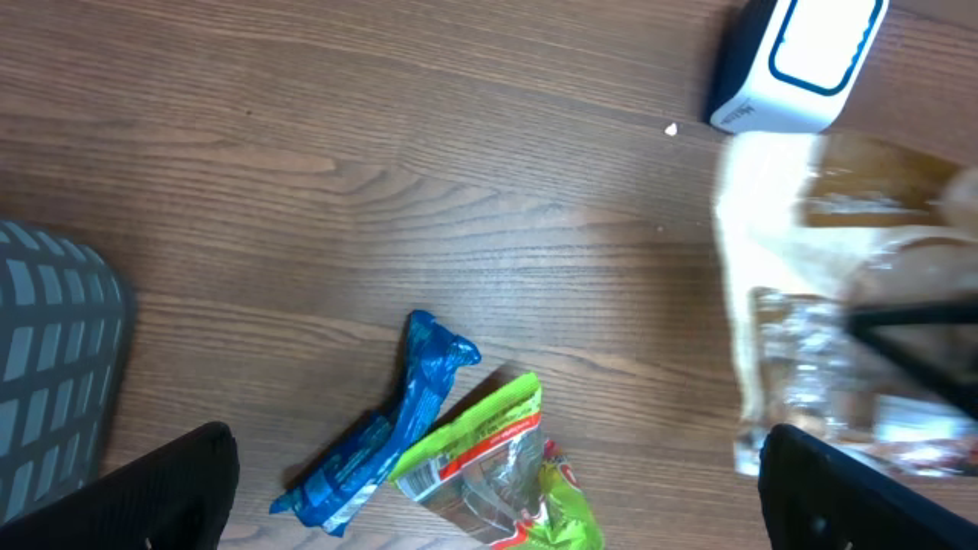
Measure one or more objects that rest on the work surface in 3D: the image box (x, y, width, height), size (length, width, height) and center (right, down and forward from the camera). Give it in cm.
blue candy wrapper: [269, 310, 212, 226]; [17.4, 5.5, 4.9]; [-8.1, 11.1, 36.3] cm

